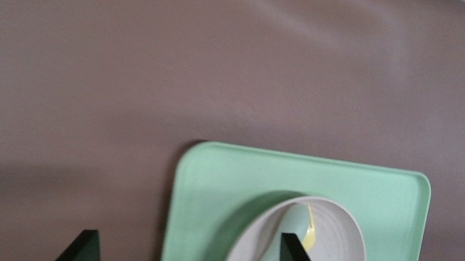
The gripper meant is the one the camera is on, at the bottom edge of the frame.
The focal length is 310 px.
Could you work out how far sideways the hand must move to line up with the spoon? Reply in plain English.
Approximately 4.1 inches to the right.
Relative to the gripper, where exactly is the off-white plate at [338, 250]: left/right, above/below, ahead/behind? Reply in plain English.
6.3 inches to the right, 3.6 inches down and 7.4 inches forward to reach the off-white plate.
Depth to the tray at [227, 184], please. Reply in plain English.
Approximately 12.5 inches.
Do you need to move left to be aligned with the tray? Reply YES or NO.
NO
